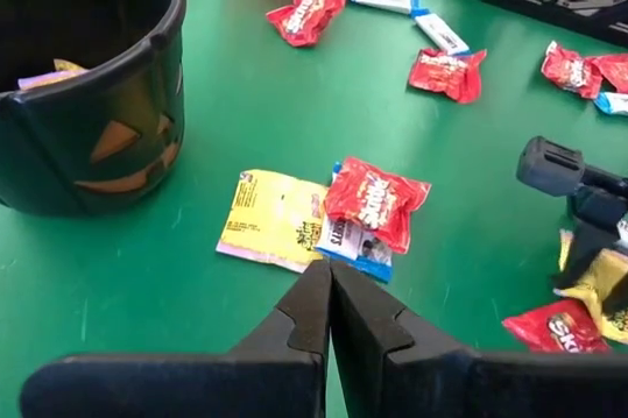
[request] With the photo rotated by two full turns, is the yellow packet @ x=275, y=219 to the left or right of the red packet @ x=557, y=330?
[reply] left
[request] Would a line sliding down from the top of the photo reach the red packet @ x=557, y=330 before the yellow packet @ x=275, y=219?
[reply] no
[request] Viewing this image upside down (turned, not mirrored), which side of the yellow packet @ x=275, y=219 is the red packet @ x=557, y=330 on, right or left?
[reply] left
